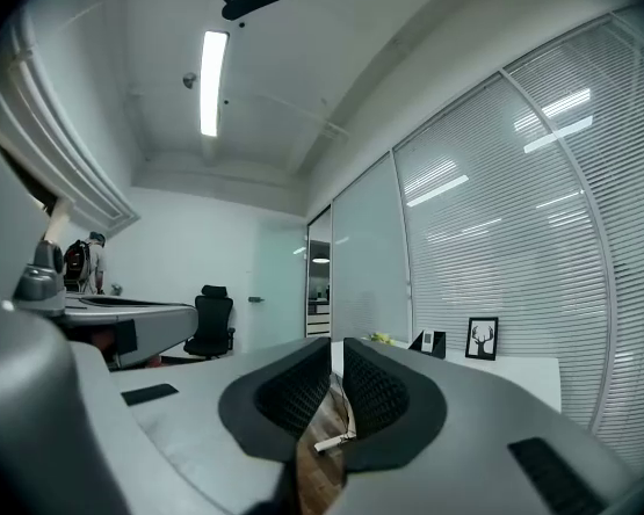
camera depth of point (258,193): 2.9 m
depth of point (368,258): 1.5 m
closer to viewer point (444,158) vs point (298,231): point (444,158)
